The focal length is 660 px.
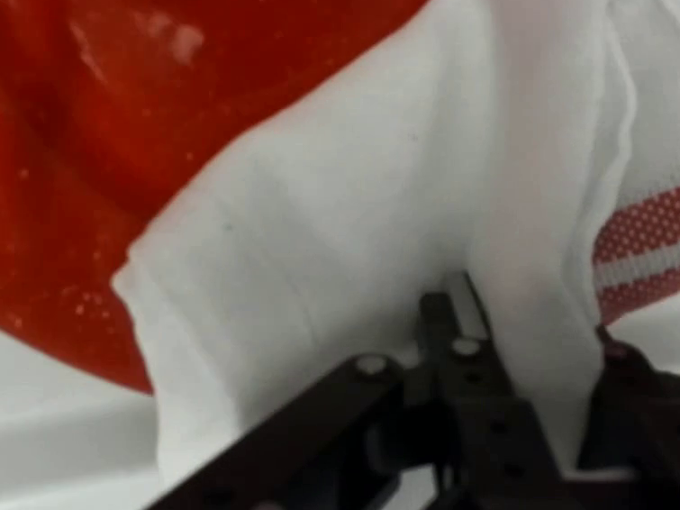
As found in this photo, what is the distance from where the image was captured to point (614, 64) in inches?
5.47

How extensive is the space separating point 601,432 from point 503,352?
2.4 centimetres

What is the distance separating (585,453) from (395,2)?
0.107m

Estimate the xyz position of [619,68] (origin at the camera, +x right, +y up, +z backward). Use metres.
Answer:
(0.060, 0.040, -0.139)

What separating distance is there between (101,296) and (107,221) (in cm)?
1.8

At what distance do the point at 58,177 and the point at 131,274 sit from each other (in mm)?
26

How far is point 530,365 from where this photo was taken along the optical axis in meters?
0.130

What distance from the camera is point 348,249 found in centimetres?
15.0

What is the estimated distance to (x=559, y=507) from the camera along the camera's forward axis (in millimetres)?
79

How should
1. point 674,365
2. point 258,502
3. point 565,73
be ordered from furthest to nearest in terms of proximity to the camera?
1. point 674,365
2. point 565,73
3. point 258,502

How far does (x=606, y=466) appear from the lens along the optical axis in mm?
114

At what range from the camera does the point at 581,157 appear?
0.134 meters

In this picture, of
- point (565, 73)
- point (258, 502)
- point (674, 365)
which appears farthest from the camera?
point (674, 365)

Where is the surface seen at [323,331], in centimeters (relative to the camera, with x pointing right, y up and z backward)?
(-0.4, -1.7, -15.2)

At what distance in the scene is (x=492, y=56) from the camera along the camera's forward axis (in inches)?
5.62

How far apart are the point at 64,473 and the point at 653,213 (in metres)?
0.163

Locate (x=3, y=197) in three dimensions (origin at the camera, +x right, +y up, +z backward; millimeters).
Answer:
(-70, 12, -142)

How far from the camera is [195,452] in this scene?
150mm

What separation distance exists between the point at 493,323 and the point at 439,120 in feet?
0.152

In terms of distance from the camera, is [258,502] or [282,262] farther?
[282,262]

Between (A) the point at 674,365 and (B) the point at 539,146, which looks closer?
(B) the point at 539,146

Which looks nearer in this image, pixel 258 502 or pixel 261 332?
pixel 258 502

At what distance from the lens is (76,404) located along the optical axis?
0.175 meters
